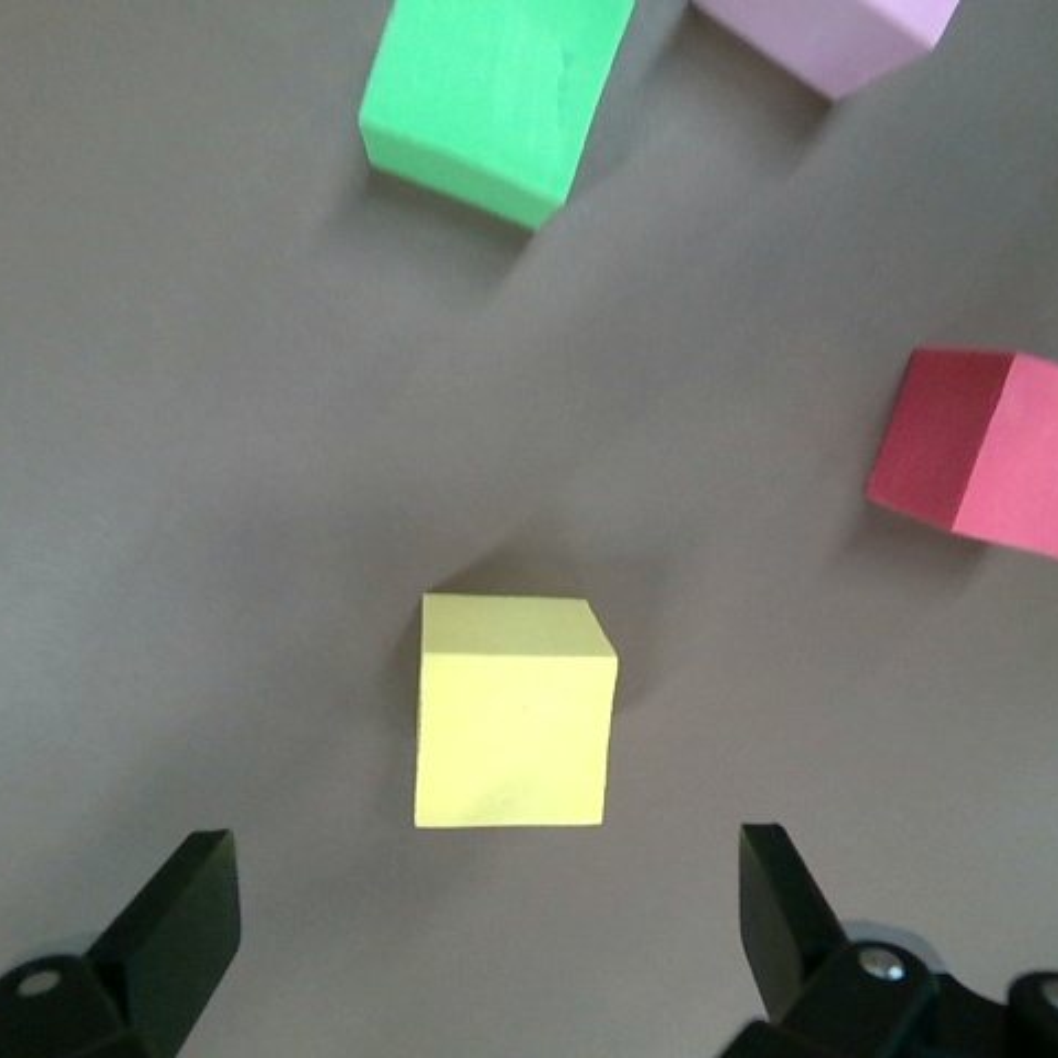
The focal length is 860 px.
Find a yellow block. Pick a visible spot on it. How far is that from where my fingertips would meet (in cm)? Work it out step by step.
Where the fingertips would meet: at (489, 843), depth ≈ 16.4 cm
Yellow block: at (514, 710), depth ≈ 26.7 cm
Forward = object depth - fingertip depth = 26.7 - 16.4 = 10.3 cm
Right of the fingertips ≈ 0.1 cm
Down from the fingertips ≈ -0.4 cm
Distance = √(forward² + right² + down²) = √(10.3² + 0.1² + (-0.4)²) = 10.3 cm
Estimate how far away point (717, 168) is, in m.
0.30
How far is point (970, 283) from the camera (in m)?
0.32
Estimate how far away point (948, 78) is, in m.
0.30
